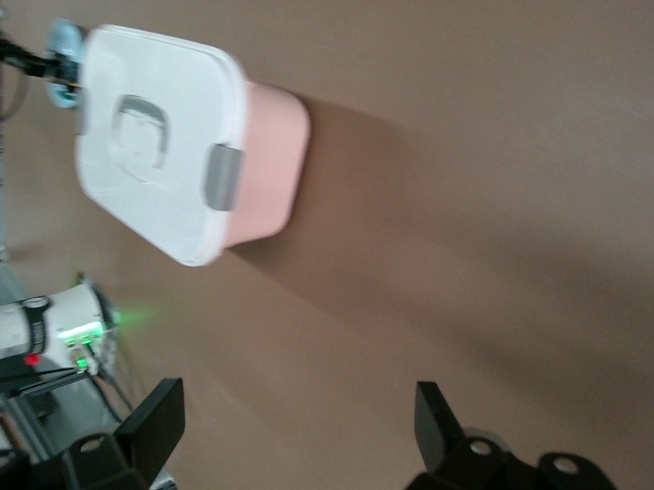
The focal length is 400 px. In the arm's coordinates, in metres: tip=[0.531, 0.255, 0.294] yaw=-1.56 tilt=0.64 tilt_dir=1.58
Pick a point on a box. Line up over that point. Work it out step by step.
Box: at (154, 132)
Where the gripper would land: (492, 276)
Gap right in the image: about -0.339 m
Gap up in the image: about 0.160 m
Image right, in the arm's axes = (cos(yaw), sin(yaw)) = (cos(-1.56), sin(-1.56)) = (0.011, -1.000)
Image up, in the arm's axes = (-sin(yaw), cos(yaw)) = (1.000, 0.011)
Move = gap right * image right + gap up * image up = -0.339 * (0.011, -1.000) + 0.160 * (1.000, 0.011) = (0.156, 0.341) m
Target = tip + move = (0.531, 0.255) + (0.156, 0.341) = (0.687, 0.596) m
Length of the move = sqrt(0.156^2 + 0.341^2) = 0.375 m
Lined up before the move (within 0.02 m)? 0.375 >= 0.02, so no
